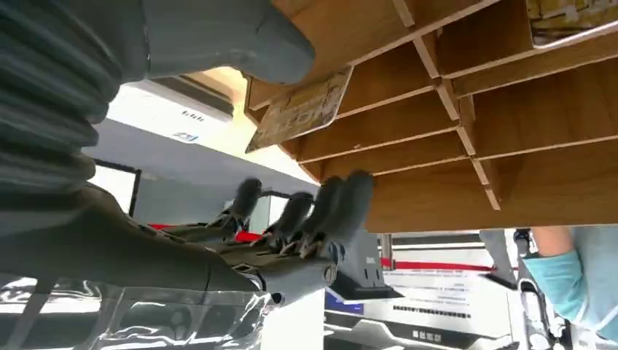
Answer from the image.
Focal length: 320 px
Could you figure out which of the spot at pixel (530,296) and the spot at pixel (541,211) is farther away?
the spot at pixel (530,296)
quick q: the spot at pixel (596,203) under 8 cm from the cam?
no
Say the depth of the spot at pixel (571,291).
approximately 66.7 cm
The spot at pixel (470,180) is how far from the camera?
approximately 20.5 cm
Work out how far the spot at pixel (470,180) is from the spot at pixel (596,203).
approximately 6.3 cm
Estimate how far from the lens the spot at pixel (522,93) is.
approximately 15.5 cm
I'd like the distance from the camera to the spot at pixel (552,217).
approximately 17.2 cm
